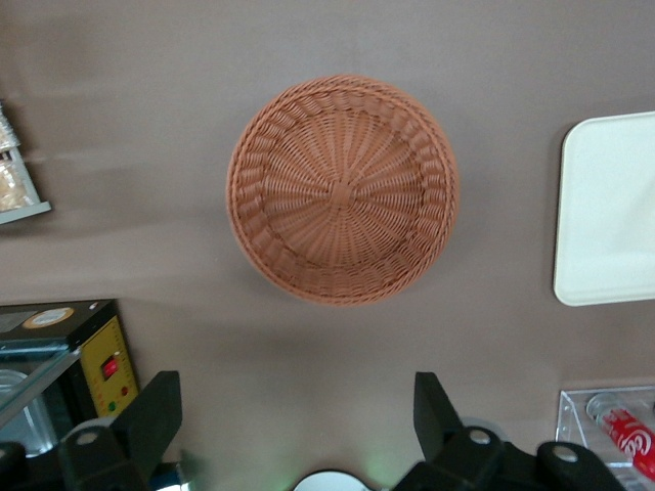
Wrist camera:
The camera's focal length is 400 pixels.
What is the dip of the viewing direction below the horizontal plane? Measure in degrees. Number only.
72
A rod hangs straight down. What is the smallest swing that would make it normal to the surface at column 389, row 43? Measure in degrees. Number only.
0
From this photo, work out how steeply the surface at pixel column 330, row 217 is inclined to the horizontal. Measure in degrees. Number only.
0
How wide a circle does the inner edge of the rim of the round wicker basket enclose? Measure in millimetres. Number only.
273
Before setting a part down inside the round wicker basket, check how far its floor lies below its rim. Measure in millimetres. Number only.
48
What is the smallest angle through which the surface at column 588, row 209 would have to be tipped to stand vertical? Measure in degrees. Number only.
90
